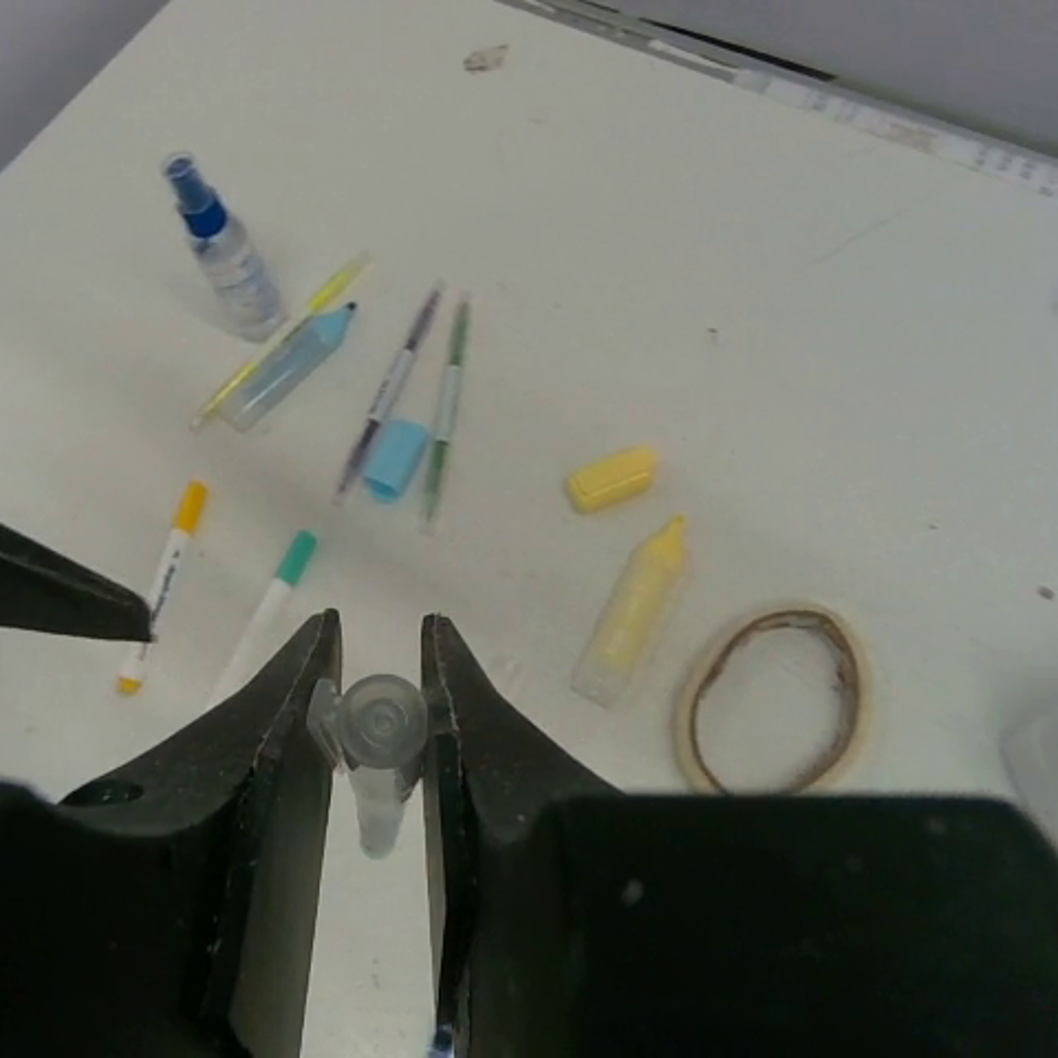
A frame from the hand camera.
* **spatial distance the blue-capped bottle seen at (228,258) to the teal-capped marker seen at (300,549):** 16.2 cm
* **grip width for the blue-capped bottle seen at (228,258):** 2.9 cm
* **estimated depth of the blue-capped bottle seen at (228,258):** 46.6 cm
